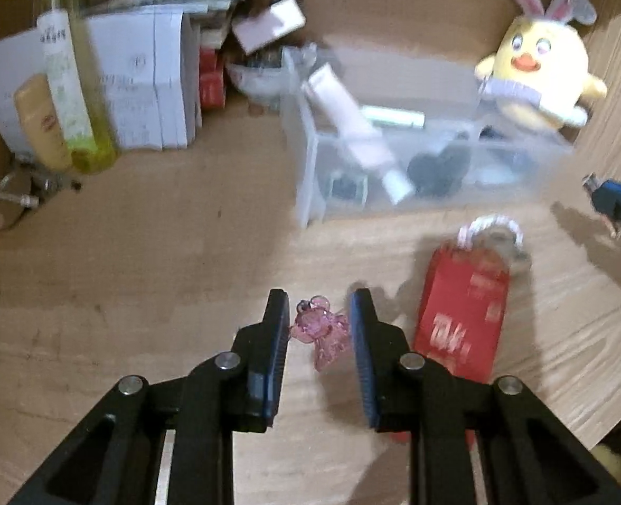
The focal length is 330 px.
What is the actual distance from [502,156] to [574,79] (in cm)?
25.6

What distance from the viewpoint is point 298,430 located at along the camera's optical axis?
0.504 feet

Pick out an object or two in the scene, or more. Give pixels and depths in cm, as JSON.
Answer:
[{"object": "bin", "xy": [311, 172], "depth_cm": 19.8}, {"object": "pink bear charm", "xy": [320, 332], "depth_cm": 12.5}]

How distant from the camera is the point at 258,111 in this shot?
0.334 meters

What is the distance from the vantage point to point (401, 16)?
0.343m

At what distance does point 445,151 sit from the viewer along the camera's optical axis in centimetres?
20.3

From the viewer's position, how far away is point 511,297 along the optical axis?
21.1 centimetres

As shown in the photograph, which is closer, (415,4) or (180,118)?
(180,118)

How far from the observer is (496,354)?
0.601 ft

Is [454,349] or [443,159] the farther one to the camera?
[443,159]

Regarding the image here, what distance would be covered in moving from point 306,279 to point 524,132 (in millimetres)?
286

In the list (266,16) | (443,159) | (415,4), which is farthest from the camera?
(415,4)

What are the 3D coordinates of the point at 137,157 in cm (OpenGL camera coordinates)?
(-16.9, 8.7, -27.3)

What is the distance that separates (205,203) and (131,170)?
0.090 metres

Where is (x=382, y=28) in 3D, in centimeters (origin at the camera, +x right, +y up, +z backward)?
(9.7, 30.1, -35.7)

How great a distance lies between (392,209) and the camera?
9.90 inches

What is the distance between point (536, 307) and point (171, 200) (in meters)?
0.302

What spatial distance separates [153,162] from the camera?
0.270m
